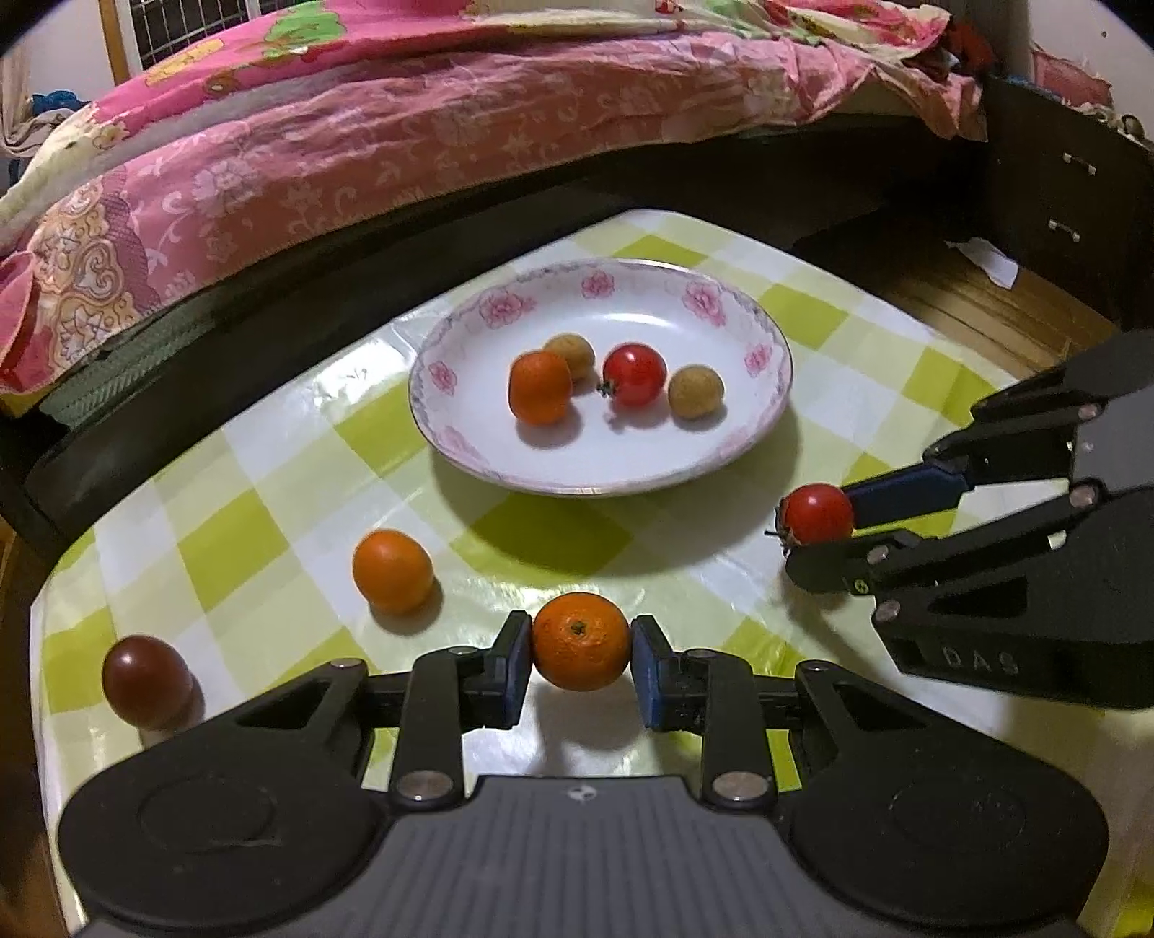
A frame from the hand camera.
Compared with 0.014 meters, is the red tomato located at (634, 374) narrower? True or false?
False

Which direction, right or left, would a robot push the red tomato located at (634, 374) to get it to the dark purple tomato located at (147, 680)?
left

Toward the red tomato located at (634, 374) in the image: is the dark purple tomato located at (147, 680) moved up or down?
up

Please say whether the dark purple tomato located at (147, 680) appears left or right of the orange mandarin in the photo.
left

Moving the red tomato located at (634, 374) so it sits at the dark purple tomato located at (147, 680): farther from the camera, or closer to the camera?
closer

